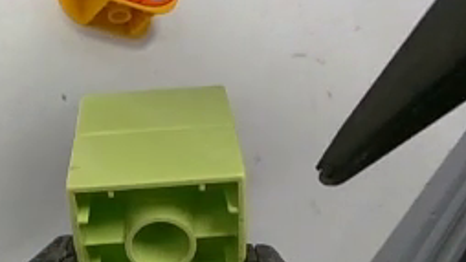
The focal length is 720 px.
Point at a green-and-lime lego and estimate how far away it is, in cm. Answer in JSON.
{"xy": [155, 178], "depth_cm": 12.7}
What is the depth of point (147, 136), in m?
0.140
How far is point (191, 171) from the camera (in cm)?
12.8
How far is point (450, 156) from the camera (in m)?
0.602
